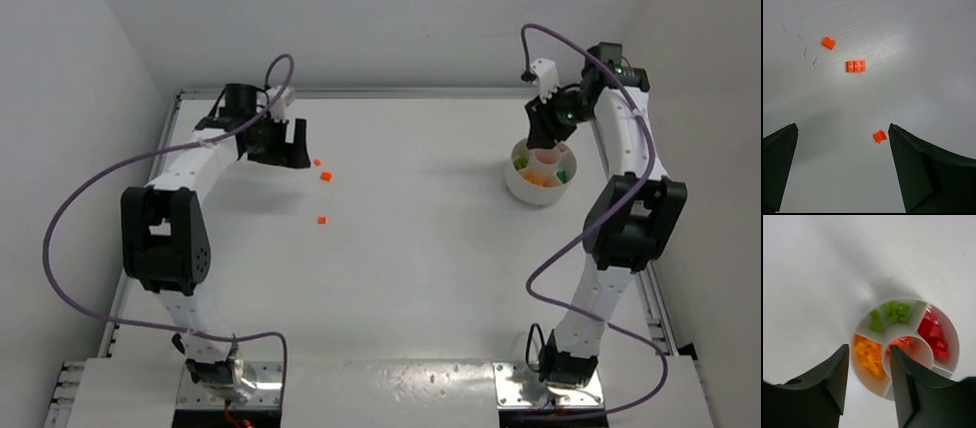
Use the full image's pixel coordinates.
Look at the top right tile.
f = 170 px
Question: How far do the fingertips need to slide left or right to match up with the small orange brick seen at <828, 43>?
Answer: left 21 mm

Question: What lateral offset do the fingertips have to make up to be aligned with the studded orange plate seen at <856, 65>?
Answer: right 16 mm

Question: With 70 mm more along my pointing direction, would I still be short of the studded orange plate seen at <856, 65>? Answer yes or no.
Answer: yes

Question: Is the small orange brick seen at <828, 43> beyond where the jaws end up after a 60 mm advance along their pointing direction? Answer yes or no.
Answer: yes

